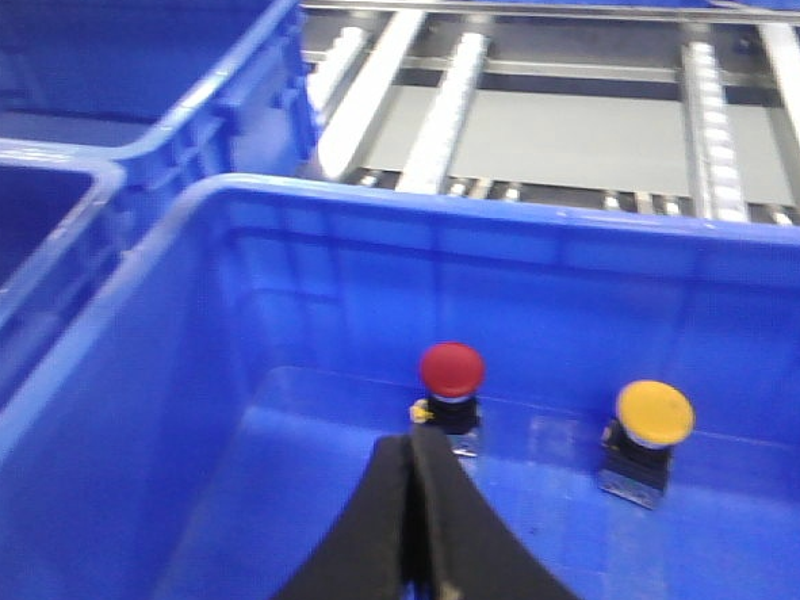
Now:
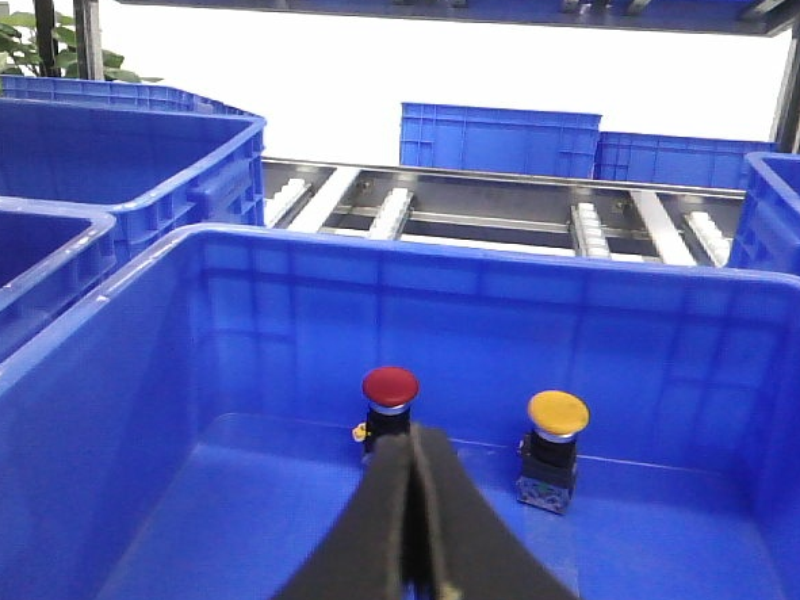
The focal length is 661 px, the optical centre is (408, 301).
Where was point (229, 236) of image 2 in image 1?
[254, 193]
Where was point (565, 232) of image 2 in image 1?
[672, 81]
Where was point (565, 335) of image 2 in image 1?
[668, 309]
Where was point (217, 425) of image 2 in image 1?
[268, 383]
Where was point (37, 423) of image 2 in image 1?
[43, 486]
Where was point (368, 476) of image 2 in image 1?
on the gripper
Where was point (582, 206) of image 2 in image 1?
[695, 47]
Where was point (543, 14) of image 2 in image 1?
out of view
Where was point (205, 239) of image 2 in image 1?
[226, 195]
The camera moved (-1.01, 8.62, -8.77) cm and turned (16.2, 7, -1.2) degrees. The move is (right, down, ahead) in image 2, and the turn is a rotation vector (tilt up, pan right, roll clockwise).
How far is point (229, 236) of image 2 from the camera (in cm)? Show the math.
Same point in image 1: (254, 193)
Lens distortion: small
Without the rotation = (254, 193) rotated by (-16.2, -7, 1.2) degrees = (167, 377)
Shift in y = 377 - 236 = 141 px
Pixels from centre = 377 - 301 = 76 px
Depth = (focal length · move down - pixels from centre · move ahead) / shift = (661 · 8.62 - 76 · (-8.77)) / 141 = (5697.82 - (-666.52)) / 141 = 6364.34 / 141 = 45.1 cm
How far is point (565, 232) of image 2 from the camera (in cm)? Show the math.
Same point in image 1: (672, 81)
Lens distortion: small
Without the rotation = (672, 81) rotated by (-16.2, -7, 1.2) degrees = (574, 284)
Shift in y = 284 - 232 = 52 px
Pixels from centre = 284 - 301 = -17 px
Depth = (focal length · move down - pixels from centre · move ahead) / shift = (661 · 8.62 - (-17) · (-8.77)) / 52 = (5697.82 - 149.09) / 52 = 5548.73 / 52 = 106.7 cm
